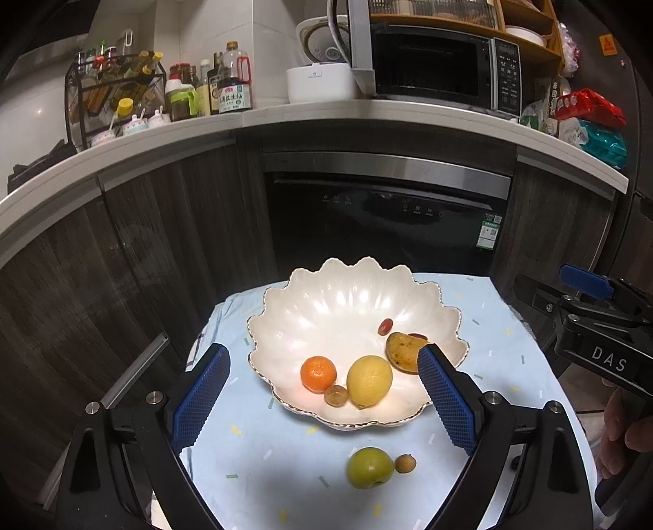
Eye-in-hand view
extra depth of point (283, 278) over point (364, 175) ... 11 inches.
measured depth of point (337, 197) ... 22 inches.
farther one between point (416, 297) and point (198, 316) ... Point (198, 316).
